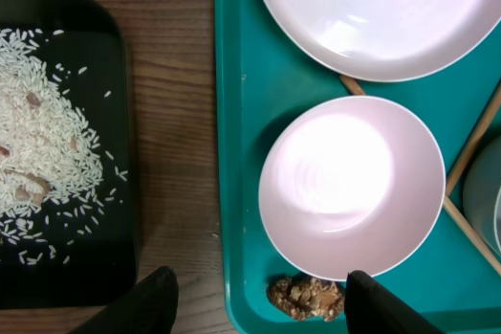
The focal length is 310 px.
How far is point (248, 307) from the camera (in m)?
0.254
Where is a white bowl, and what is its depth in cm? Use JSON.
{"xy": [352, 180], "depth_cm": 22.6}
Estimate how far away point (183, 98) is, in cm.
21.8
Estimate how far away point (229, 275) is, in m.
0.233
